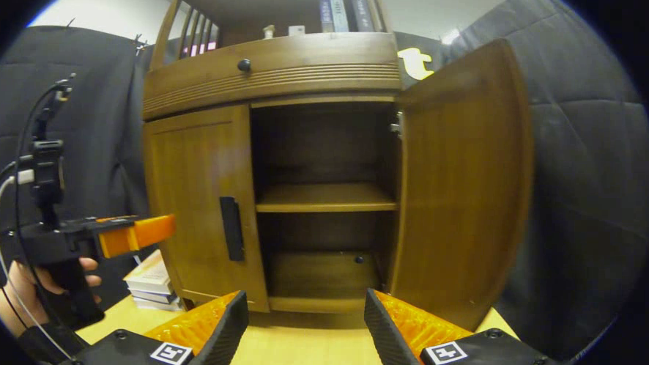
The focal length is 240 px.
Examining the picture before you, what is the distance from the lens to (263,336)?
0.46 m

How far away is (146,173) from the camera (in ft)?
1.34

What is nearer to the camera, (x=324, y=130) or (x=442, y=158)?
(x=442, y=158)

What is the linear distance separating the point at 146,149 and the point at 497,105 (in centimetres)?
57.7

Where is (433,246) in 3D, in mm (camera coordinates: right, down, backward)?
(141, 90, -269)

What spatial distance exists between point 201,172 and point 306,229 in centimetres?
46.3

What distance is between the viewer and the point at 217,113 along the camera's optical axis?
1.279ft

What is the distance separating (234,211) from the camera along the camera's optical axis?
15.75 inches

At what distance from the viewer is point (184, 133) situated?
39.5 cm

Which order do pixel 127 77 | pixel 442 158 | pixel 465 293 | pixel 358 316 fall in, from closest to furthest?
1. pixel 465 293
2. pixel 442 158
3. pixel 358 316
4. pixel 127 77

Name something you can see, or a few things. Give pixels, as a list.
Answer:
- plain white room wall (94,8)

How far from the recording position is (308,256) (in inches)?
29.21

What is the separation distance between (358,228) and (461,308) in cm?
59.0

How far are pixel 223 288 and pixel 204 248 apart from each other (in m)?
0.12

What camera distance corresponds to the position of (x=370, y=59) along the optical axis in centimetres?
36.2

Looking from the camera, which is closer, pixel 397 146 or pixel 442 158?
pixel 442 158

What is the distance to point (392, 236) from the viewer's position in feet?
1.45

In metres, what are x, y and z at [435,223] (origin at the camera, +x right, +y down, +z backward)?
(0.140, 0.055, -0.269)
